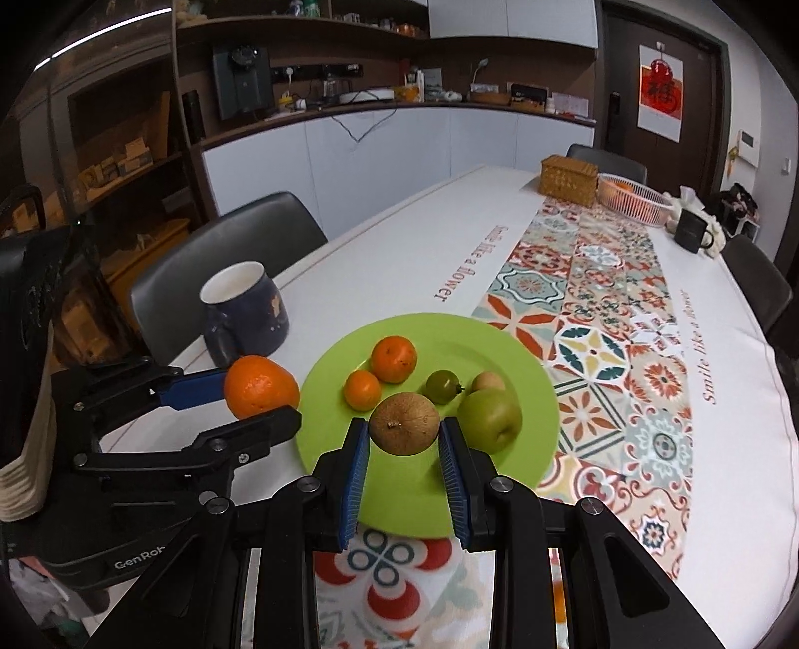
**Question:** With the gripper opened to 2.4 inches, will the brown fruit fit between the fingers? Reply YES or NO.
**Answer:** YES

